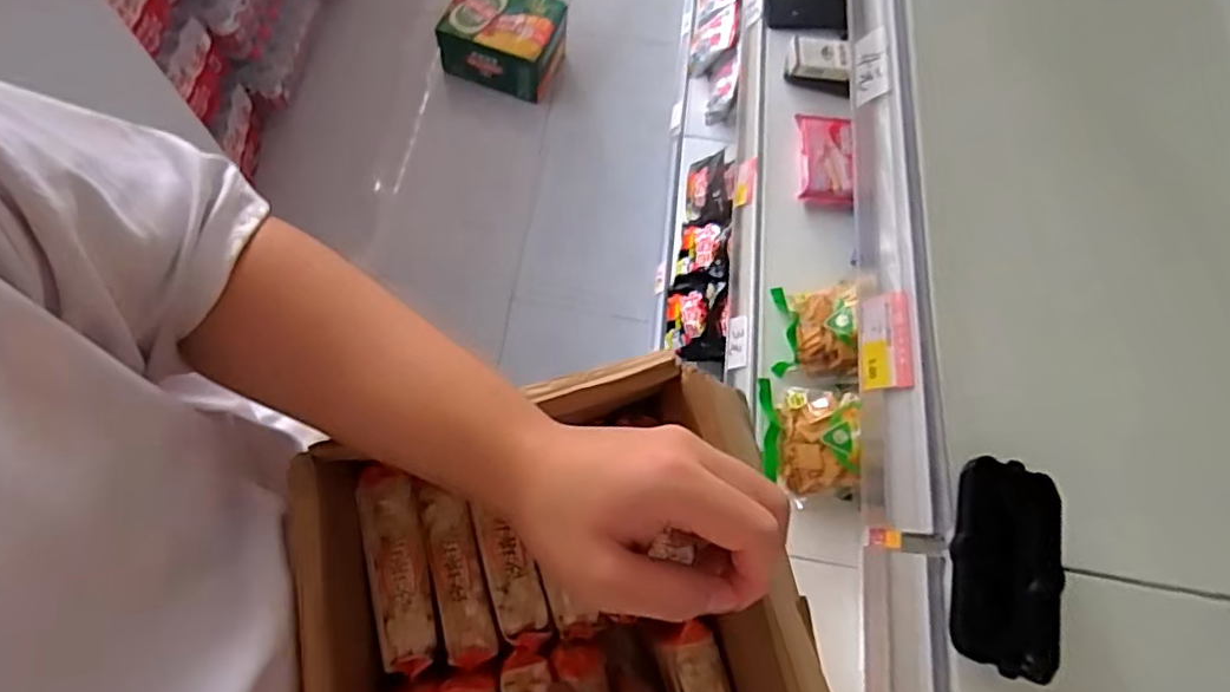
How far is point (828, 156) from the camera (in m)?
0.940
